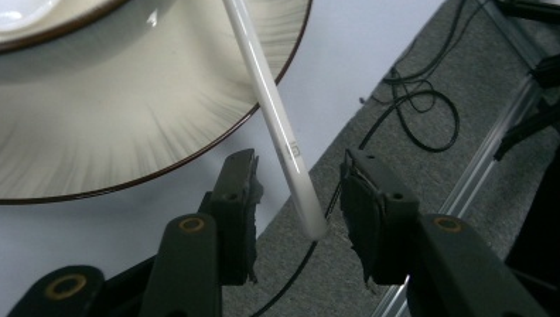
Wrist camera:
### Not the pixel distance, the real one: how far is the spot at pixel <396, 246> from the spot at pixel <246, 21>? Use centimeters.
9.0cm

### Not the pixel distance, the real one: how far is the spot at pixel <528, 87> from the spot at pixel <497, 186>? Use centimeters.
38.9cm

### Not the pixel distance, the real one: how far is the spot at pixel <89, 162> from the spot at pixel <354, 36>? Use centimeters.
13.5cm

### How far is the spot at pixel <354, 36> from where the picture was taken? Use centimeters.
16.0cm

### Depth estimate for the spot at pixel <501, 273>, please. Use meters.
0.055m

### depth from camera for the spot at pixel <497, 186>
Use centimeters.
108.8cm

